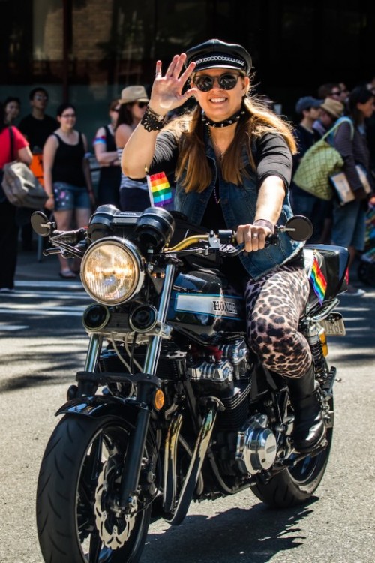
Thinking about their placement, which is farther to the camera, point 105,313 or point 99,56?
point 99,56

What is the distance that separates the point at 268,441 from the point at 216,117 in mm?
1325

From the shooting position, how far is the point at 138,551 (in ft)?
12.3

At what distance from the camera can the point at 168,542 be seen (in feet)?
14.3

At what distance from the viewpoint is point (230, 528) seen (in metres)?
4.54

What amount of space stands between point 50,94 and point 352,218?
7.87 metres

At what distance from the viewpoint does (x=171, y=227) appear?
3684mm

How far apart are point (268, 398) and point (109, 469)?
1.06 m

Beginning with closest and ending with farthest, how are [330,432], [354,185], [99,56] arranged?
[330,432]
[354,185]
[99,56]

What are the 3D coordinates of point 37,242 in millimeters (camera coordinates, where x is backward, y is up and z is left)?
(-15508, 559, 2126)

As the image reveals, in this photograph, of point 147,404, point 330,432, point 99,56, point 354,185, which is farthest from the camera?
point 99,56

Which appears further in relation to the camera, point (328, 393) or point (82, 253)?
point (328, 393)

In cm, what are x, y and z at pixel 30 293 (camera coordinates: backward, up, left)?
(-1152, -12, 166)

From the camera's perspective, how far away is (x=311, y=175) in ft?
37.1

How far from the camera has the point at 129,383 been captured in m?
3.79

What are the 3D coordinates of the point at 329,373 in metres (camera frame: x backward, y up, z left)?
(-4.97, -0.42, -0.65)

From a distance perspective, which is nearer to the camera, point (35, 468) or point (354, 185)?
point (35, 468)

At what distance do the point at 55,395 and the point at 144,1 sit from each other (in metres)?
11.9

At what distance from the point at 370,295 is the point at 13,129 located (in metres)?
4.00

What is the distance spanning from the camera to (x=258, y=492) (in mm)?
4699

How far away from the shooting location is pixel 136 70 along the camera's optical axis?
17.5 m

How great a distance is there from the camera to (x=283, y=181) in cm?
422

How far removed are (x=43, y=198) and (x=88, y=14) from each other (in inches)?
296
